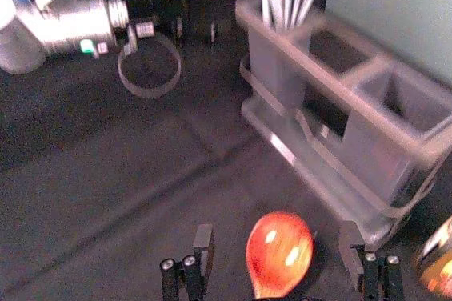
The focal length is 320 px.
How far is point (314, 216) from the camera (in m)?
0.34
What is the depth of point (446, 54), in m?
0.76
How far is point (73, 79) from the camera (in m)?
0.50
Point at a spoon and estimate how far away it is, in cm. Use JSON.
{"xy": [278, 256], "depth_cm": 29.2}
